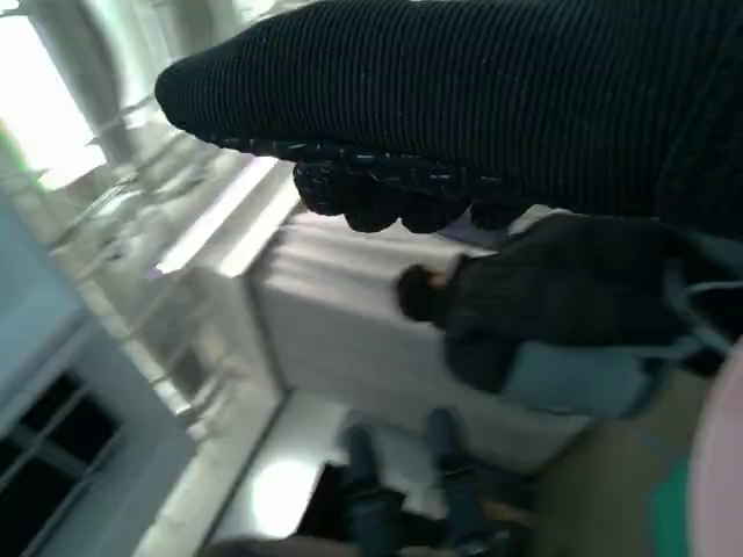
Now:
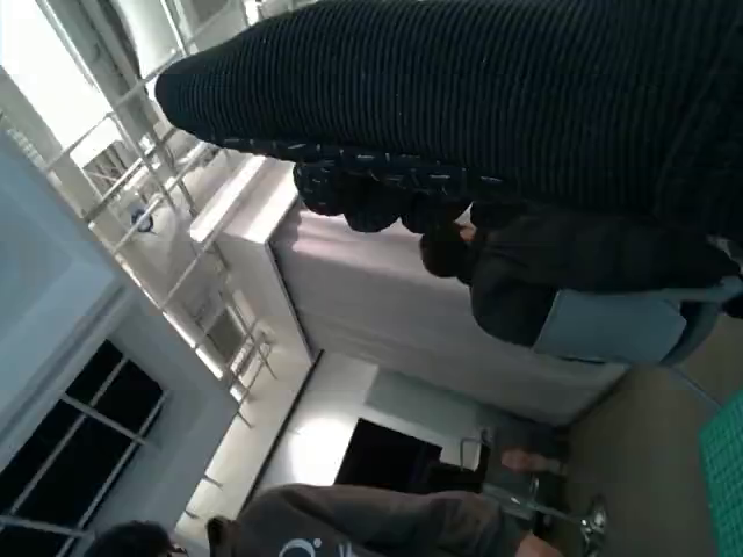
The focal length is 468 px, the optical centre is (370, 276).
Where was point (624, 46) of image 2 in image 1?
on the gripper
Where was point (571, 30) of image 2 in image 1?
on the gripper
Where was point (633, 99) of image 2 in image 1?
on the gripper
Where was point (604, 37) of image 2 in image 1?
on the gripper
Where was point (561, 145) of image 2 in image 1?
on the gripper
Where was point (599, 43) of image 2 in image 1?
on the gripper
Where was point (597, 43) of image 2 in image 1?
on the gripper
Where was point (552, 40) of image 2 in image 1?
on the gripper
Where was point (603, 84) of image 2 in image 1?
on the gripper
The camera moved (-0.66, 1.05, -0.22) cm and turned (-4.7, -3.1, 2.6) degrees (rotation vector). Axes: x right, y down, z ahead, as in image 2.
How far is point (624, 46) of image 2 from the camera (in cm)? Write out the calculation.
Same point in image 1: it moves with the camera, so can't triangulate
Estimated depth ≈ 5.5 cm
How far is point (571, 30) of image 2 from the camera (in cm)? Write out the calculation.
Same point in image 1: it moves with the camera, so can't triangulate
Estimated depth ≈ 5.8 cm
